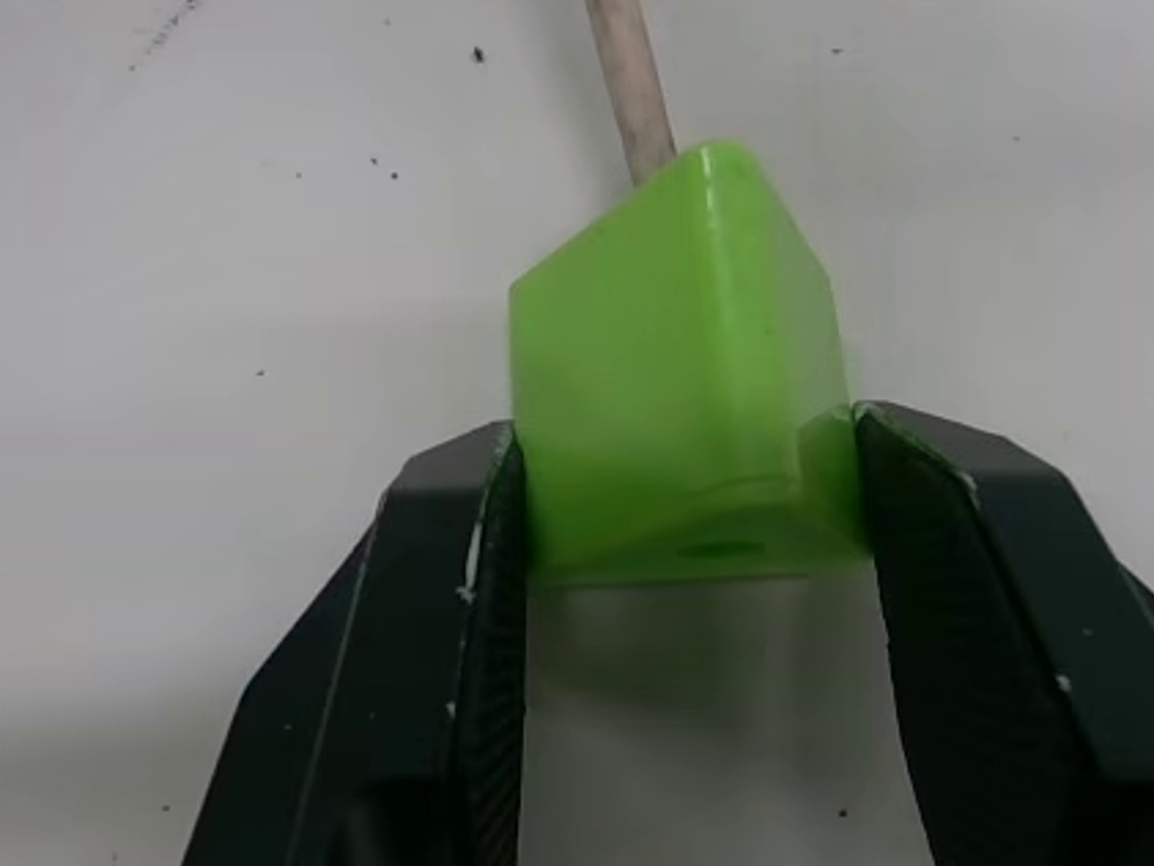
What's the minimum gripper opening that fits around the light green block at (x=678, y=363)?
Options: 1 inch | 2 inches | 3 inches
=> 1 inch
